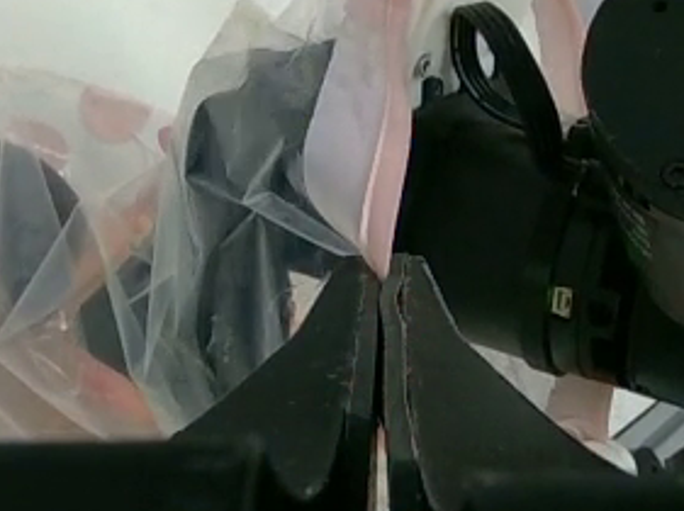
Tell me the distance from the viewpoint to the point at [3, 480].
around 35 millimetres
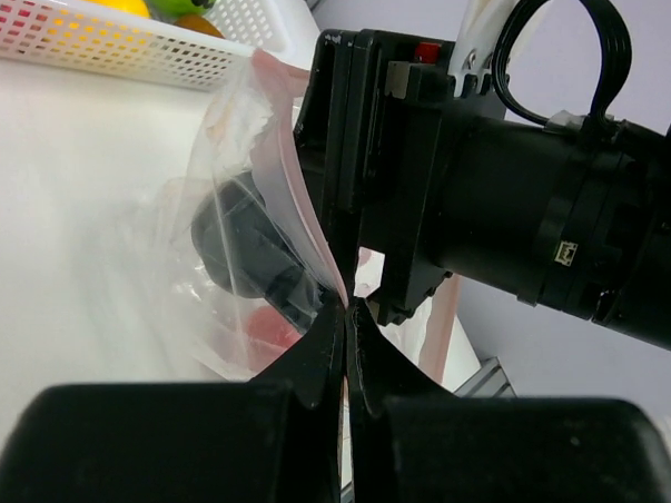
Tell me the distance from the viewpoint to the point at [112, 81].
around 421 millimetres
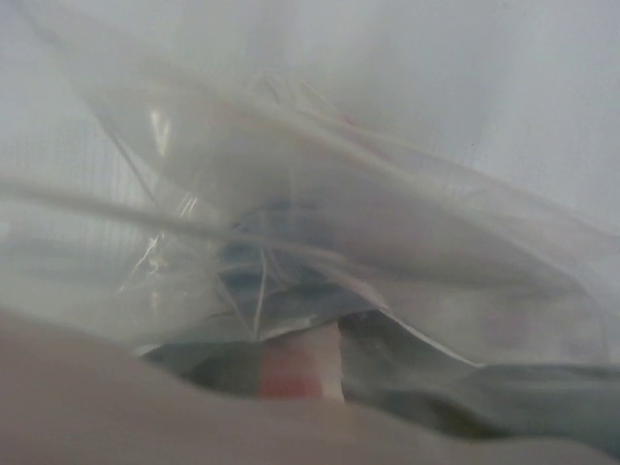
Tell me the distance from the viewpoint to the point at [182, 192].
around 208 millimetres
